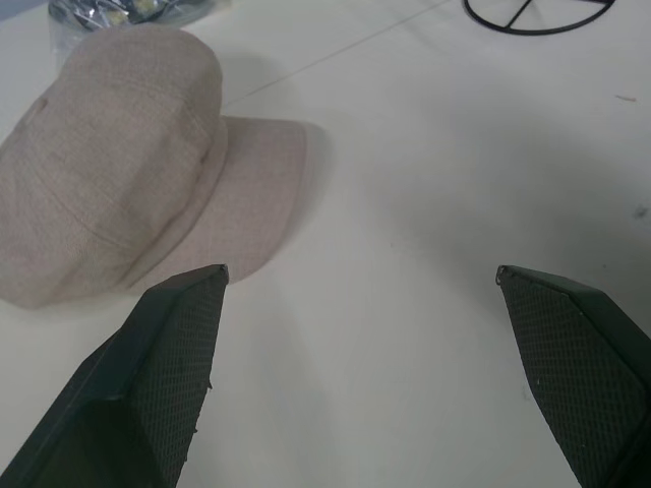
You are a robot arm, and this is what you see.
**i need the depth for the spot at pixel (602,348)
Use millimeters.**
That's 65 millimeters.

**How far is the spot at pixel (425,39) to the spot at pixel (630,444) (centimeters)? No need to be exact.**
~37 centimeters

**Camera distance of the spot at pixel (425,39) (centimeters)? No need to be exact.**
It's roughly 36 centimeters from the lens.

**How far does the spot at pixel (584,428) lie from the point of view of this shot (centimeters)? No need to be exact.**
The spot at pixel (584,428) sits about 7 centimeters away.

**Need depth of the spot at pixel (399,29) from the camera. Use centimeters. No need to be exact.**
The spot at pixel (399,29) sits about 38 centimeters away.

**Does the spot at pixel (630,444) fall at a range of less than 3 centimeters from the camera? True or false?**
False.

